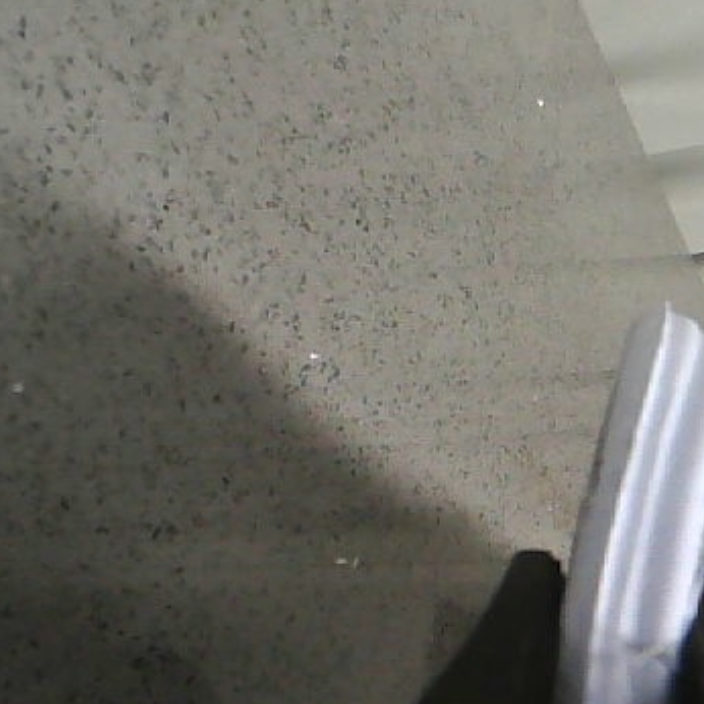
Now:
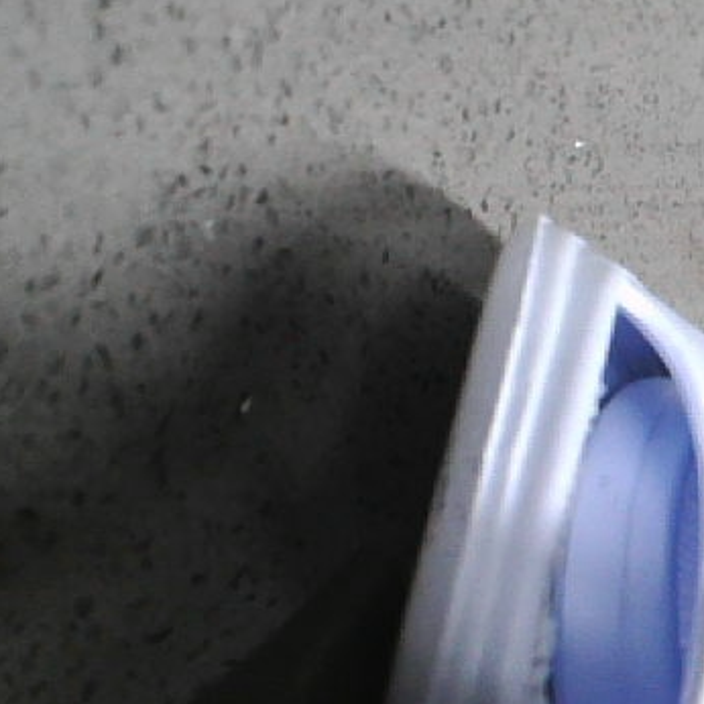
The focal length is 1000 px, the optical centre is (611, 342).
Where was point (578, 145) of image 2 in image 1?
[316, 354]
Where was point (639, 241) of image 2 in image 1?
[383, 431]
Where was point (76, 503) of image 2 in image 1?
out of view
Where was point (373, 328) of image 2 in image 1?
[112, 481]
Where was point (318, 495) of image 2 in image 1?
[55, 604]
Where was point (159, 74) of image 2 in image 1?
out of view
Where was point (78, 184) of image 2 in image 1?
out of view
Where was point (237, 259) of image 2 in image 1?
out of view
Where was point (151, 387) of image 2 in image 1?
out of view
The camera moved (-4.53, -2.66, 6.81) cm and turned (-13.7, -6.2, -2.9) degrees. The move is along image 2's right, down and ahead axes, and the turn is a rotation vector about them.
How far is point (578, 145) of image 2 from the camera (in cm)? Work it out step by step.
Match in image 1: (316, 354)
Lens distortion: small
Corrected for the turn = (316, 354) rotated by (13.7, 6.2, 2.9) degrees = (430, 101)
Parallax in x = 430 - 578 = -148 px
Pixels from centre = 430 - 611 = -181 px
Depth = (focal length * move right - pixels from centre * move ahead) / parallax = (1000 * (-4.53) - (-181) * 6.81) / (-148) = (-4530 - (-1232.61)) / (-148) = -3297.39 / (-148) = 22.3 cm
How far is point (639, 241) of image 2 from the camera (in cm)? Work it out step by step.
Match in image 1: (383, 431)
Lens distortion: small
Corrected for the turn = (383, 431) rotated by (13.7, 6.2, 2.9) degrees = (495, 182)
Parallax in x = 495 - 639 = -144 px
Pixels from centre = 495 - 611 = -116 px
Depth = (focal length * move right - pixels from centre * move ahead) / parallax = (1000 * (-4.53) - (-116) * 6.81) / (-144) = (-4530 - (-789.96)) / (-144) = -3740.04 / (-144) = 26.0 cm
